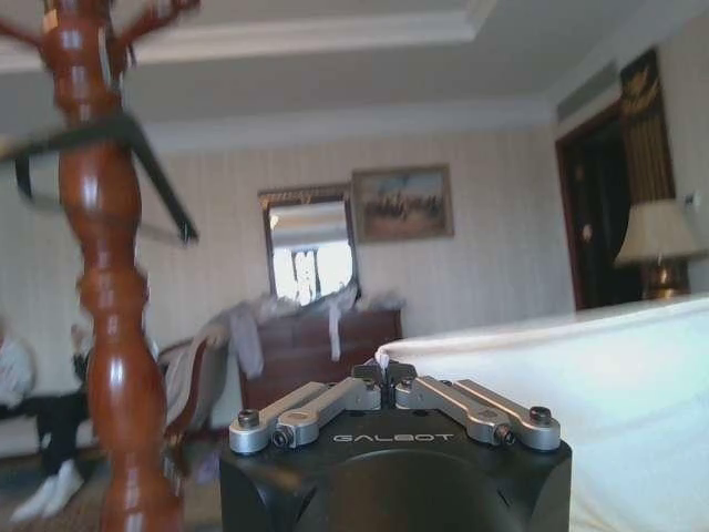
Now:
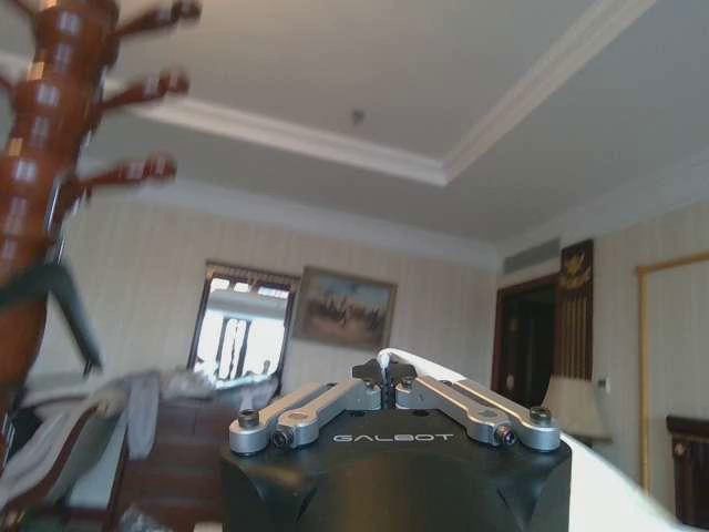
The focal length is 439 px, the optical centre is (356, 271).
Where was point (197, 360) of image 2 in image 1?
[278, 284]
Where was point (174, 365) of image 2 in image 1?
[259, 292]
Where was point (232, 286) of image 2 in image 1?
[289, 210]
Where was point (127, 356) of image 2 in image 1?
[217, 297]
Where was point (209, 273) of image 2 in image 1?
[264, 203]
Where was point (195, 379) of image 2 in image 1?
[282, 300]
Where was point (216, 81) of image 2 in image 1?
out of view
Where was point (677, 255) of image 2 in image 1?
out of view
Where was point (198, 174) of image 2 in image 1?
[224, 109]
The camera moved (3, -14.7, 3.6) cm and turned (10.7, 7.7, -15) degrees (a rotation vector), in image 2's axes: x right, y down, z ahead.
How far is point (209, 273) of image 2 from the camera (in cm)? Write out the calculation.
Same point in image 1: (264, 203)
Lens distortion: small
With the camera's turn undone = (264, 203) rotated by (-10.7, -7.7, 15) degrees = (214, 254)
Shift in y = 254 - 273 = -19 px
Pixels from centre = 254 - 271 = -17 px
Depth = (focal length * move down - pixels from centre * move ahead) / shift = (439 * (-14.7) - (-17) * 3.6) / (-19) = (-6453.3 - (-61.2)) / (-19) = -6392.1 / (-19) = 336.4 cm
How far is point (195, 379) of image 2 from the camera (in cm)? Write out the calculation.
Same point in image 1: (282, 300)
Lens distortion: small
With the camera's turn undone = (282, 300) rotated by (-10.7, -7.7, 15) degrees = (201, 356)
Shift in y = 356 - 379 = -23 px
Pixels from centre = 356 - 271 = 85 px
Depth = (focal length * move down - pixels from centre * move ahead) / shift = (439 * (-14.7) - 85 * 3.6) / (-23) = (-6453.3 - 306) / (-23) = -6759.3 / (-23) = 293.9 cm
